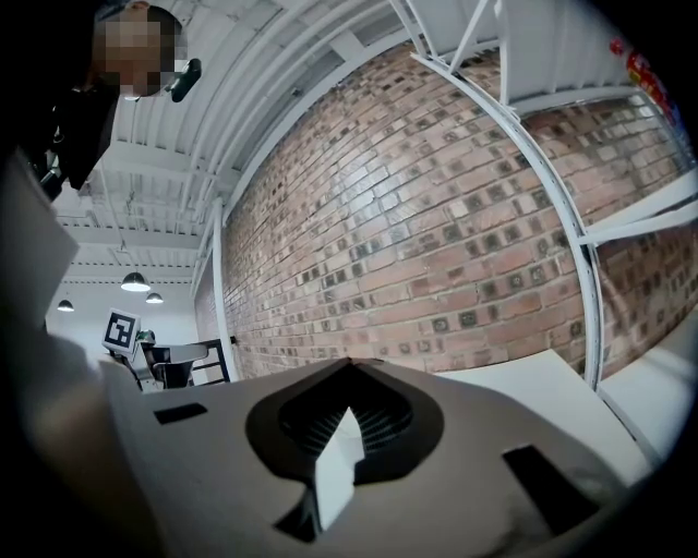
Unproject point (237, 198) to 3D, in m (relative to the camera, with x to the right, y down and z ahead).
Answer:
(-1.228, -0.852, 1.477)

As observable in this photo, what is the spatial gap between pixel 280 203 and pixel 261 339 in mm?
970

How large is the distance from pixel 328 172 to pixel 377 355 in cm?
81.8

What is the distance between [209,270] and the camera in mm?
2434

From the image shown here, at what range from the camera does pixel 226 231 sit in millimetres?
1721

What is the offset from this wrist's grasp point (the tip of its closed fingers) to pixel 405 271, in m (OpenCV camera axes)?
(0.179, -0.071, 0.398)

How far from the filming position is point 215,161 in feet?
3.856

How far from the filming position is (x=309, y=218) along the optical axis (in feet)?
2.540

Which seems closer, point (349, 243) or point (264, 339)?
point (349, 243)

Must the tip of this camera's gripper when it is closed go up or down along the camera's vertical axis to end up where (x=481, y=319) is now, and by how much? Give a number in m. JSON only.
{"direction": "down", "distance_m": 0.063}

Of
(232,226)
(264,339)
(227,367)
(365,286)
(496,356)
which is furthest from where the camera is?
(232,226)

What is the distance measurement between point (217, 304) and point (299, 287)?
1.219 meters

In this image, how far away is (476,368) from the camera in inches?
14.41

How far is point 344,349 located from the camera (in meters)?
0.643

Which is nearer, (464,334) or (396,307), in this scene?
(464,334)

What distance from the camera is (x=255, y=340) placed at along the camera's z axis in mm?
1165

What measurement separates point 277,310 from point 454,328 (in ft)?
2.977

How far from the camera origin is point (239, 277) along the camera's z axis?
53.78 inches

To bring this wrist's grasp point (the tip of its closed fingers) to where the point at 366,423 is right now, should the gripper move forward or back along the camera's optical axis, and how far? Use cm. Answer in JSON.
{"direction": "back", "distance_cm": 2.5}

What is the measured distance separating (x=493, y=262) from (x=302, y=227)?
0.796m

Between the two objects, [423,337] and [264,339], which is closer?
[423,337]

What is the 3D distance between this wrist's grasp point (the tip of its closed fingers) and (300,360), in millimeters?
856

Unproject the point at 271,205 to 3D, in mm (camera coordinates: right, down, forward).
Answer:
(-549, -497, 1017)

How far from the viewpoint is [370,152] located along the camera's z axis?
1.873 feet

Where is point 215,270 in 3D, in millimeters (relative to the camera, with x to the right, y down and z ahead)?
(-1396, -69, 1421)

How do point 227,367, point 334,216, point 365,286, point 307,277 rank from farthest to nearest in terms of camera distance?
point 227,367 → point 307,277 → point 334,216 → point 365,286

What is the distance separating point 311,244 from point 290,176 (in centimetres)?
52.3
